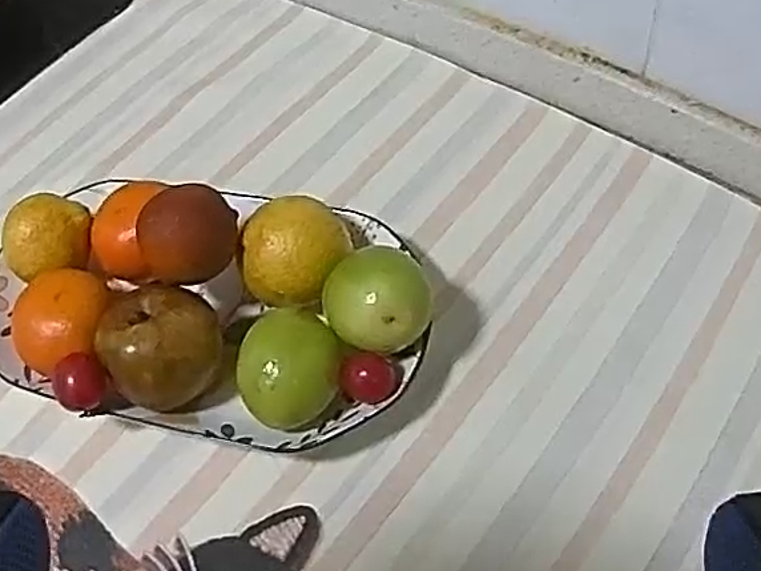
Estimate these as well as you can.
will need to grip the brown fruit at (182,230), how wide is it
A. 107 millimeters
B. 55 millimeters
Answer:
B.
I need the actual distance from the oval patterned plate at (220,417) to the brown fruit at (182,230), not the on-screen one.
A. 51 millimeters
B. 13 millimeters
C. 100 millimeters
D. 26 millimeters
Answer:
C.
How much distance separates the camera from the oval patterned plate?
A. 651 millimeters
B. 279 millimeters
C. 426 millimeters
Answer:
C.
